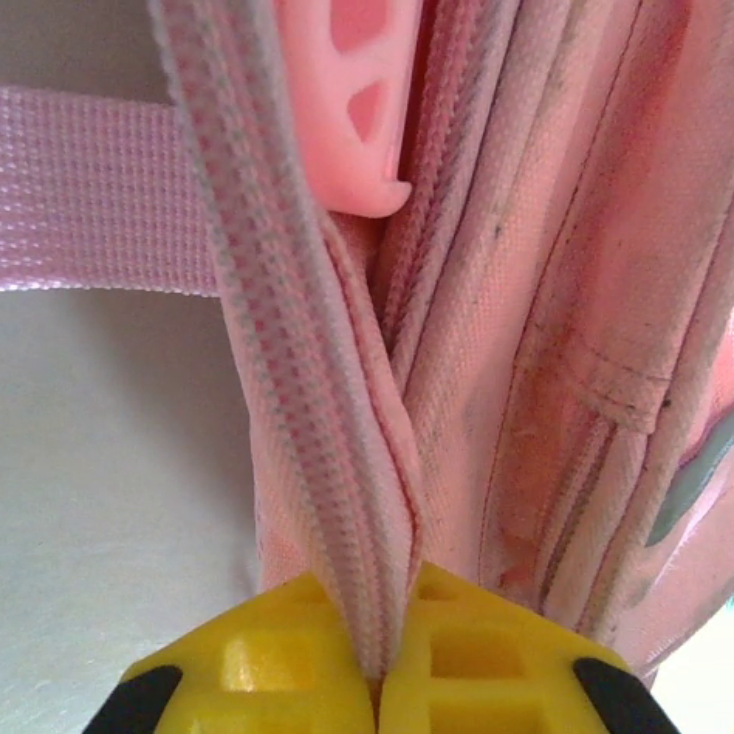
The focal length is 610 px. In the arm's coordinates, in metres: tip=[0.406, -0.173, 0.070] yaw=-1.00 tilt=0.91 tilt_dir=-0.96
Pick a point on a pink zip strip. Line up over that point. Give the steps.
Pink zip strip: at (291, 339)
Spot straight below the gripper: (188, 490)
Gap right in the image ≈ -0.010 m (as if seen from straight overhead; perspective puts the point's pixel right of the landing spot)
Gap up in the image ≈ 0.045 m
Image right, in the arm's axes = (cos(yaw), sin(yaw)) = (cos(-1.00), sin(-1.00)) = (0.540, -0.841)
Image up, in the arm's axes = (-sin(yaw), cos(yaw)) = (0.841, 0.540)
Move = gap right × image right + gap up × image up = -0.010 × (0.540, -0.841) + 0.045 × (0.841, 0.540) = (0.032, 0.033) m
Goal = tip + move = (0.406, -0.173) + (0.032, 0.033) = (0.438, -0.140) m
Distance to move = √(0.032² + 0.033²) = 0.046 m
Lined up already (within 0.02 m)? 0.046 ≥ 0.02, so no
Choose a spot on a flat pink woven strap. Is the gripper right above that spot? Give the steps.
Flat pink woven strap: at (27, 186)
Spot straight below the gripper: (188, 490)
Gap right in the image ≈ -0.017 m
Gap up in the image ≈ 0.060 m
Image right, in the arm's axes = (cos(yaw), sin(yaw)) = (cos(-1.00), sin(-1.00)) = (0.540, -0.841)
Image up, in the arm's axes = (-sin(yaw), cos(yaw)) = (0.841, 0.540)
Move = gap right × image right + gap up × image up = -0.017 × (0.540, -0.841) + 0.060 × (0.841, 0.540) = (0.041, 0.047) m
Goal = tip + move = (0.406, -0.173) + (0.041, 0.047) = (0.447, -0.126) m
Distance to move = √(0.041² + 0.047²) = 0.062 m
Lined up (within 0.02 m)? 0.062 ≥ 0.02, so no
